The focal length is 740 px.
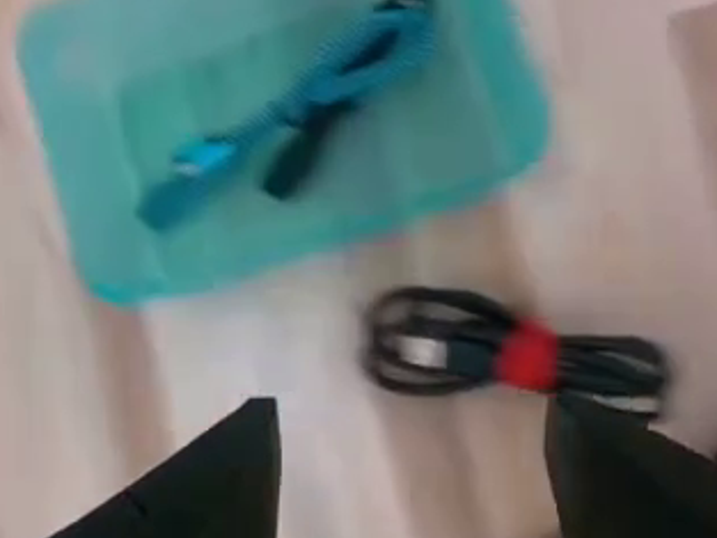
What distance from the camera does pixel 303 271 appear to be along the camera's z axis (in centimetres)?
33.8

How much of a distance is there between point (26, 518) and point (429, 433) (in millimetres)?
193

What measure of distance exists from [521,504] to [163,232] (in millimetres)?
203

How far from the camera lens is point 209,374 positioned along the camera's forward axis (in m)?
0.338

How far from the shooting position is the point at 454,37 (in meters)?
0.342

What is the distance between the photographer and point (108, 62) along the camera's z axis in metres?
0.358

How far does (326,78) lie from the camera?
0.322 metres

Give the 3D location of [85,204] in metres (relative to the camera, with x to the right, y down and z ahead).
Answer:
(-0.130, -0.030, 0.352)

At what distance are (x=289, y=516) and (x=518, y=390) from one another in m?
0.116

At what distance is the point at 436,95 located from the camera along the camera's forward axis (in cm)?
34.0

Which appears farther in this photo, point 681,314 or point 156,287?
point 156,287

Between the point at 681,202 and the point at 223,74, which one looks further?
the point at 223,74

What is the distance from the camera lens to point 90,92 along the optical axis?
1.172 feet

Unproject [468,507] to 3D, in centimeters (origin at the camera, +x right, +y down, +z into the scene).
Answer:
(4.8, 10.4, 32.1)

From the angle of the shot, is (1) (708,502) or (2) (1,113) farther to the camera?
(2) (1,113)

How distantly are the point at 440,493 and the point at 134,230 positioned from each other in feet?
0.608

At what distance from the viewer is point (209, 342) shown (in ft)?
1.113

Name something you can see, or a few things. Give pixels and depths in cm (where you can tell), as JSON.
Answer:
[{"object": "tray", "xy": [99, 257], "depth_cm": 34.8}, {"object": "red-tied cable", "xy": [516, 358]}]
